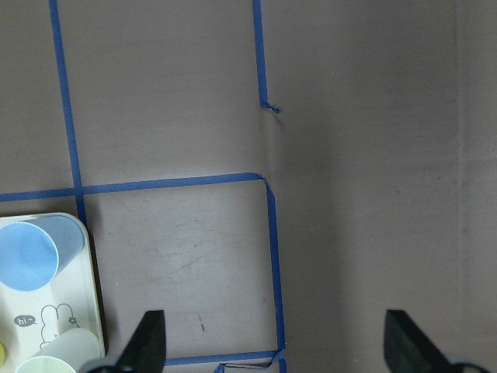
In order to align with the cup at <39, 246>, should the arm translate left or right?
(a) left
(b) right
a
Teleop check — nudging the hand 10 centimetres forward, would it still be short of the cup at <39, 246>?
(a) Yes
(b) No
a
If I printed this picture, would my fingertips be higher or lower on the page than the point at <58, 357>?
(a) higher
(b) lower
a
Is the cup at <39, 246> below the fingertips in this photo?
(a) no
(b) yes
a
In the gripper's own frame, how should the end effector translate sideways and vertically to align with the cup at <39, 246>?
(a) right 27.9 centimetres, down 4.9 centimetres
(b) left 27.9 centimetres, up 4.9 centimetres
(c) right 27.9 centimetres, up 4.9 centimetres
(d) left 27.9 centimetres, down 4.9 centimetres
d
